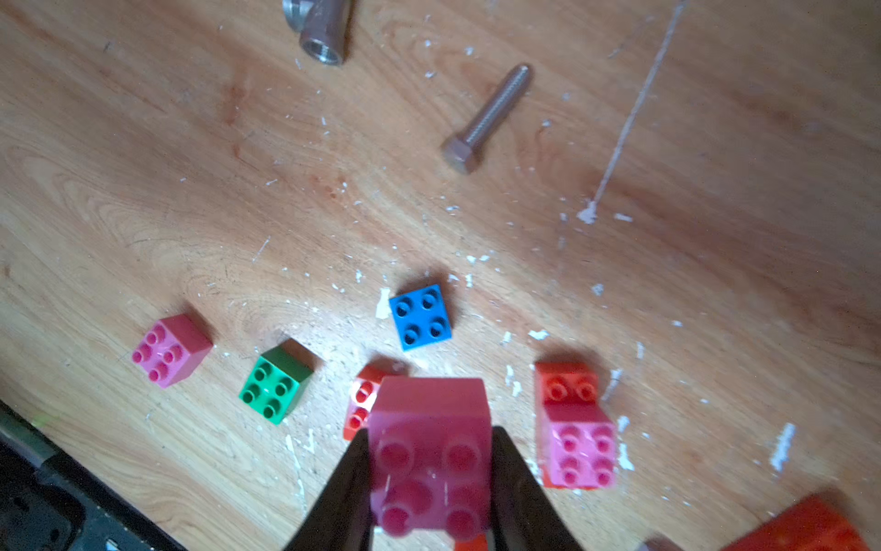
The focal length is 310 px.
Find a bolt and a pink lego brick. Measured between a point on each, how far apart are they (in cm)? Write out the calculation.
Bolt: pixel (463, 144), depth ≈ 17.9 cm
Pink lego brick: pixel (429, 429), depth ≈ 7.2 cm
Gap in the image plane ≈ 10.4 cm
Depth gap = 17.9 − 7.2 = 10.7 cm
Straight-line distance = √(gap in the image plane² + depth gap²) = √(10.4² + 10.7²) = 14.9 cm
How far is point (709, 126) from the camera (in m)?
0.183
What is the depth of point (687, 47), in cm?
18.3
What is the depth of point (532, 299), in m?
0.197
